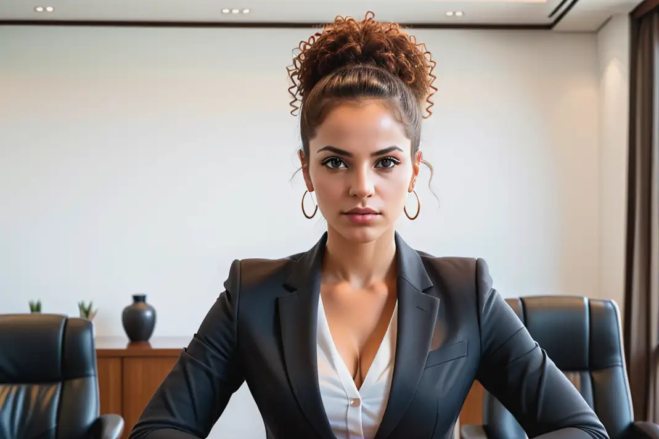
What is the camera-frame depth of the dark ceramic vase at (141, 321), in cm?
443.0
